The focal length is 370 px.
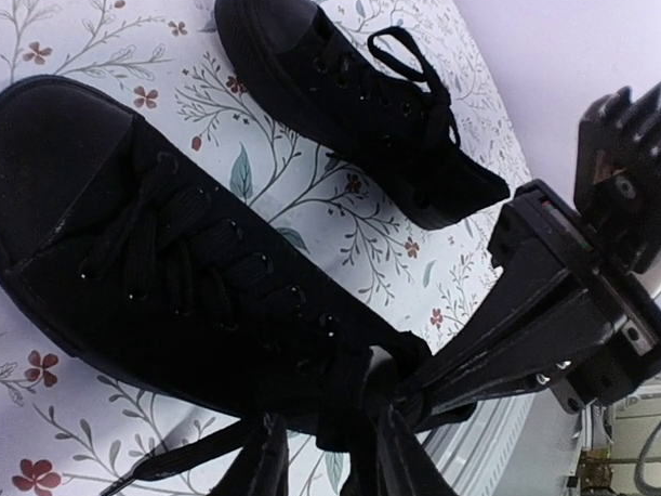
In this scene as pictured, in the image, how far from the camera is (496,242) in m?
0.163

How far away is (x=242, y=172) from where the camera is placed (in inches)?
7.55

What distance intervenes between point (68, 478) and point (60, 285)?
3.29 inches

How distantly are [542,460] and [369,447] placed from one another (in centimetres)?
56.0

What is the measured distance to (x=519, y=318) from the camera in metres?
0.119

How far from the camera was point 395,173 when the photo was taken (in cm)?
24.3

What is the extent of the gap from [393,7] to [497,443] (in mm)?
512

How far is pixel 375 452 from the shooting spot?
8.7cm

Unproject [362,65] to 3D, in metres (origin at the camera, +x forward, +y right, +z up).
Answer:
(0.206, 0.020, 0.111)

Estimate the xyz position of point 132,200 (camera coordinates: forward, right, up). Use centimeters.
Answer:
(10.4, -6.2, 1.4)

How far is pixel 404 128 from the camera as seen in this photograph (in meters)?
0.221

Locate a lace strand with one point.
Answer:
(342,401)

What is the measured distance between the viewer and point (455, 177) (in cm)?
24.5

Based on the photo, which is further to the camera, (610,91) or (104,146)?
(610,91)

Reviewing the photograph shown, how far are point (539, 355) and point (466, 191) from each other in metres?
0.168

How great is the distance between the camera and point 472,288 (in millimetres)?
349

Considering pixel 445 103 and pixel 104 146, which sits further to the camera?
pixel 445 103

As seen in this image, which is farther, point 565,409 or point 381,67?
point 381,67
